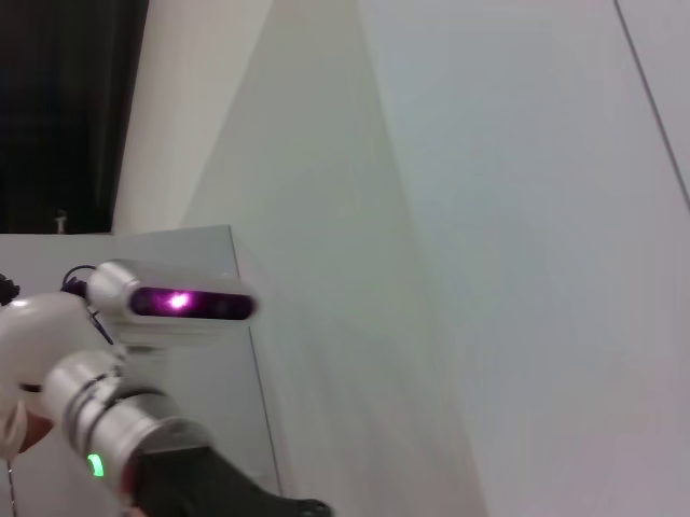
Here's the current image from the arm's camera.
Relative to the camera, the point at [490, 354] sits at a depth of 0.783 metres.
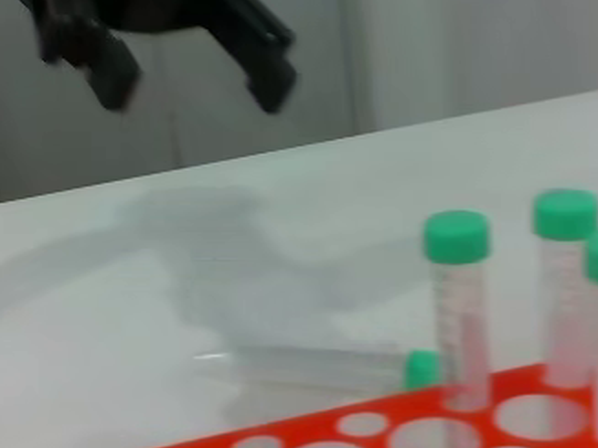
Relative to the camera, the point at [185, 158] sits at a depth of 1.940 metres.
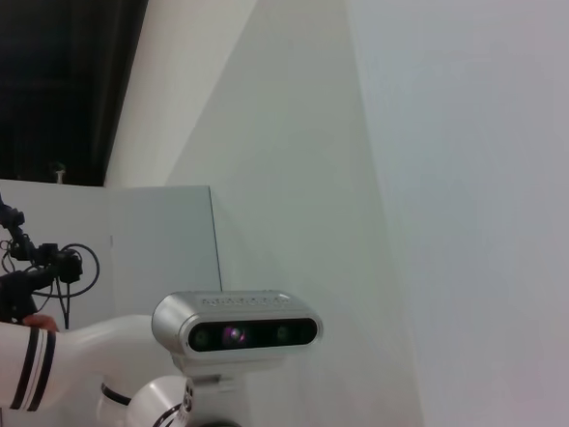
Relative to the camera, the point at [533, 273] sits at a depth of 0.609 metres.
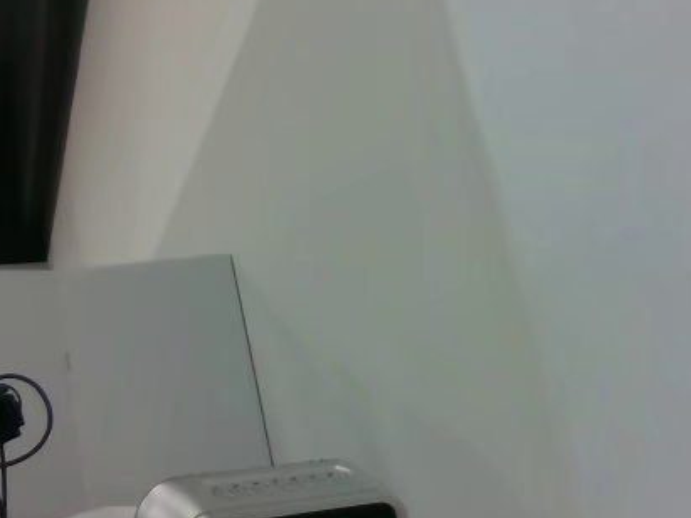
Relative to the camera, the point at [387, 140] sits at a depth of 1.223 metres.
